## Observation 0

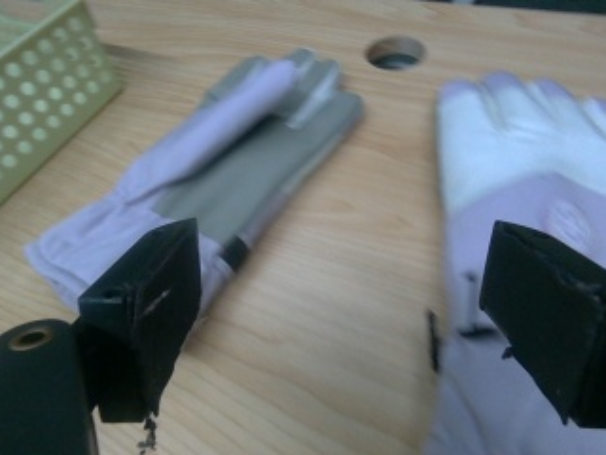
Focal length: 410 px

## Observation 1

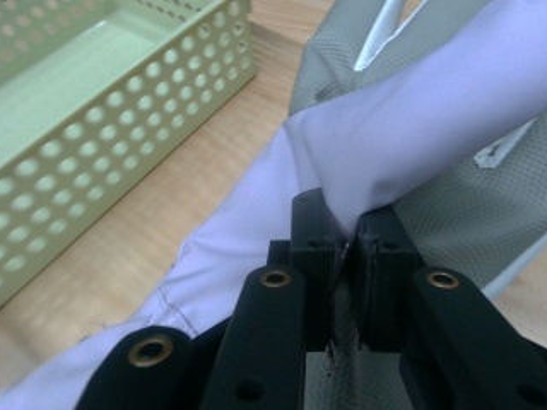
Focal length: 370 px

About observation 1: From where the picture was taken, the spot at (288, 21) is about 36 cm away.
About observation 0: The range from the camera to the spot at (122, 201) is 24 cm.
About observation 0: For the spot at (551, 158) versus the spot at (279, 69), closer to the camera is the spot at (551, 158).
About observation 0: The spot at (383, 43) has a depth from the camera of 36 cm.
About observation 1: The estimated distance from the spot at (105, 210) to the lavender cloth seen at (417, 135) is 24 cm.
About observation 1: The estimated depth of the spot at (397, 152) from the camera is 8 cm.
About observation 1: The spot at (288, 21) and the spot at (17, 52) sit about 25 cm from each other.
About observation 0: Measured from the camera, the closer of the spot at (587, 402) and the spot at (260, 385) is the spot at (587, 402).
